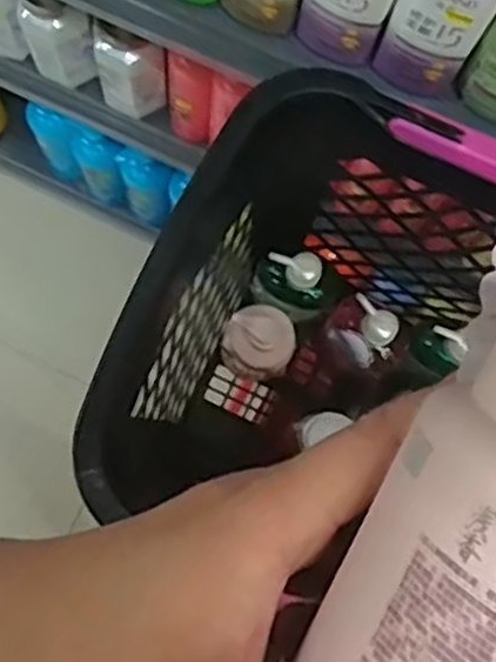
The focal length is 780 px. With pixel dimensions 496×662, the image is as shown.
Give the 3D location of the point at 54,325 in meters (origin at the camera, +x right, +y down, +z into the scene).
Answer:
(-0.404, -0.016, 1.627)

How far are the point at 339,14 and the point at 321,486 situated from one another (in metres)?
0.52

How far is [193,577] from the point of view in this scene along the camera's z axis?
0.21 metres

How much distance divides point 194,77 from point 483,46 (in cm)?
37.7

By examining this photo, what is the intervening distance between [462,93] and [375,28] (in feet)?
0.33

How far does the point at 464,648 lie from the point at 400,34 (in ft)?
1.84

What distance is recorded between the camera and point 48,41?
0.93 metres

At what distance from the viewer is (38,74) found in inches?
40.97

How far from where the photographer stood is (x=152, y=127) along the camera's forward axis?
106.2 centimetres

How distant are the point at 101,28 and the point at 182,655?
32.75 inches

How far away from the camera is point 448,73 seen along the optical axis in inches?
26.51

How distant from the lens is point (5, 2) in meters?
0.92

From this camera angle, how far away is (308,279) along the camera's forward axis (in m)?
0.80

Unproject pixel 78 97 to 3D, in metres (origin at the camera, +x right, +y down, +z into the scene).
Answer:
(-0.235, -0.324, 1.047)

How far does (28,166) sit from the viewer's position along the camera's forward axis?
1.38m

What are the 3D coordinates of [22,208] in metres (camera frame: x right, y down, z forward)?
(-0.431, -0.236, 1.470)

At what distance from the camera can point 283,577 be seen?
212mm
